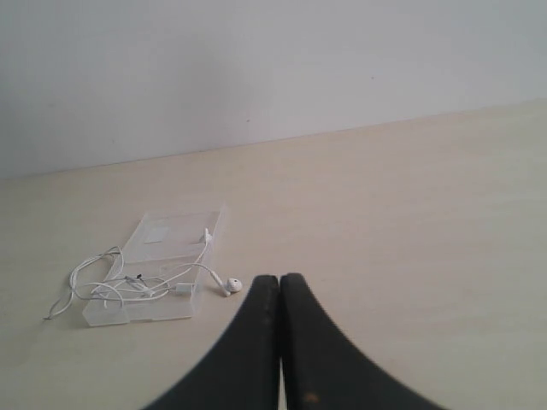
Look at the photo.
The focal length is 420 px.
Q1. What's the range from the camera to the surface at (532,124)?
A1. 614 mm

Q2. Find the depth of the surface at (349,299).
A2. 386 mm

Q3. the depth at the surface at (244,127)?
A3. 728 mm

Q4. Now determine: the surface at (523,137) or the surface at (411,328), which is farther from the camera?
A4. the surface at (523,137)

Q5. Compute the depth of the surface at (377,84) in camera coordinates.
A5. 669 mm

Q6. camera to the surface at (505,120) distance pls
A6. 639 mm

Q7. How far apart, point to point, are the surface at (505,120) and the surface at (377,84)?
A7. 197 mm

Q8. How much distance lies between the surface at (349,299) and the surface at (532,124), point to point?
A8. 426 mm

